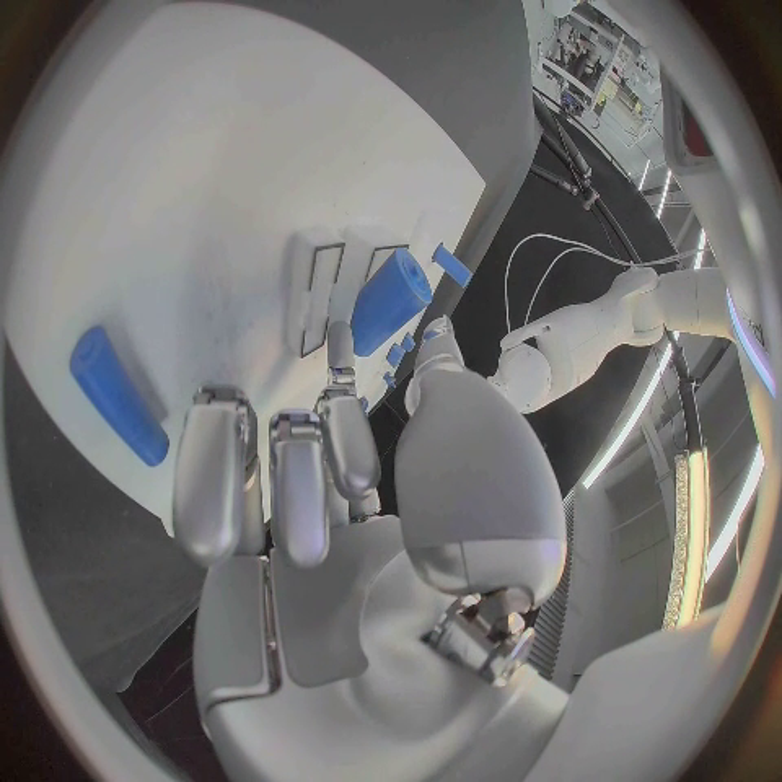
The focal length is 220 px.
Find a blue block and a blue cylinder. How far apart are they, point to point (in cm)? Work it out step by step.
Blue block: at (448, 261), depth ≈ 20.7 cm
Blue cylinder: at (398, 292), depth ≈ 11.6 cm
Difference in the image plane ≈ 8.7 cm
Depth difference = 20.7 − 11.6 = 9.1 cm
Total distance = √(difference in the image plane² + depth difference²) = √(8.7² + 9.1²) = 12.6 cm
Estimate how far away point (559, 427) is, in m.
0.80
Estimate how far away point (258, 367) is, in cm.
11.1
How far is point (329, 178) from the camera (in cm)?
7.7
